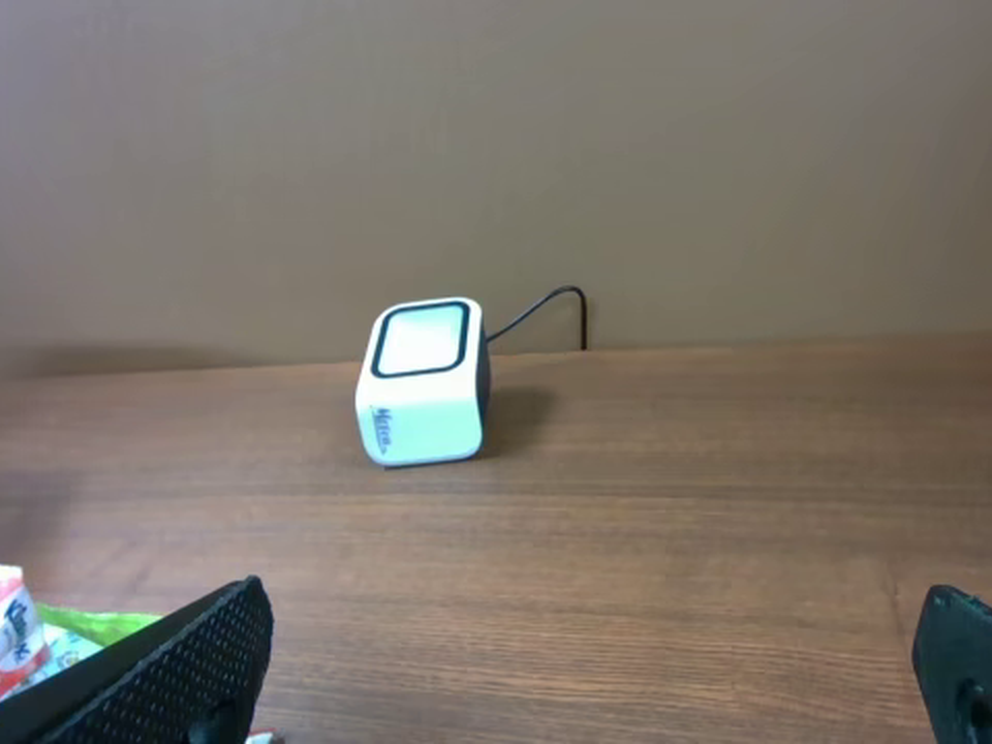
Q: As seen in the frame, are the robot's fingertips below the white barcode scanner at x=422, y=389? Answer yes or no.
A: Yes
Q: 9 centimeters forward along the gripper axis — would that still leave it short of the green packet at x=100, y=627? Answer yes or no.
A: Yes
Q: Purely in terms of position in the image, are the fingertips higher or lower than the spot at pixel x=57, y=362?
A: Lower
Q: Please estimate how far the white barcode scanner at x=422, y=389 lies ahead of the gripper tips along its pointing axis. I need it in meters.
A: 0.358 meters
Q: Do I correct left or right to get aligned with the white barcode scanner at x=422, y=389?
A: Left
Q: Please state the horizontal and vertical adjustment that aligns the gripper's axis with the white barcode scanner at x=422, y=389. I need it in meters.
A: Left by 0.124 meters and down by 0.140 meters
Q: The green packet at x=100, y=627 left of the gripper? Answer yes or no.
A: Yes
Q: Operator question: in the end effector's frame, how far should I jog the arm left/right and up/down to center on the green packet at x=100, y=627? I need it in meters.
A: Left by 0.250 meters and down by 0.186 meters
